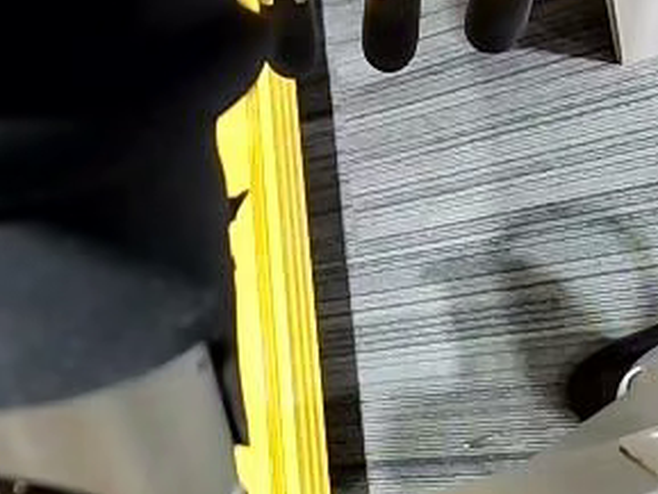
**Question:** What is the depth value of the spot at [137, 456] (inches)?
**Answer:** About 2.7 inches

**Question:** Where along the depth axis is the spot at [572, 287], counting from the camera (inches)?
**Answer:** About 21.7 inches

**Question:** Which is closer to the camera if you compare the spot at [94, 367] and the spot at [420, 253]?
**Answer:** The spot at [94, 367]

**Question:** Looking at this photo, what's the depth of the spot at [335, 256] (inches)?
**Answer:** About 25.4 inches

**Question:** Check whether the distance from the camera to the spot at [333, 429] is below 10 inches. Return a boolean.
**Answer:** False

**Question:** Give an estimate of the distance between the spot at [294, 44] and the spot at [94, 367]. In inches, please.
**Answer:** About 4.0 inches

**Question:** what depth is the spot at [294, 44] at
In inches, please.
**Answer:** About 5.8 inches

